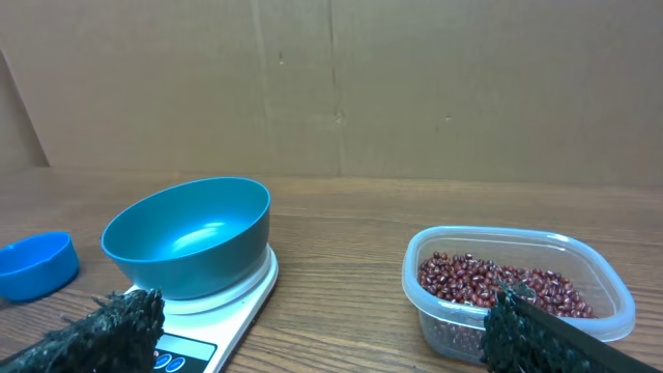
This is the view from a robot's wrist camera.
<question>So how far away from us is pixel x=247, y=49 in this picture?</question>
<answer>61.7 cm</answer>
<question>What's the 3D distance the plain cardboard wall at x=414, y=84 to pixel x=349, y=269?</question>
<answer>33.3 cm</answer>
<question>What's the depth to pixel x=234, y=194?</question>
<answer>42.2 cm</answer>
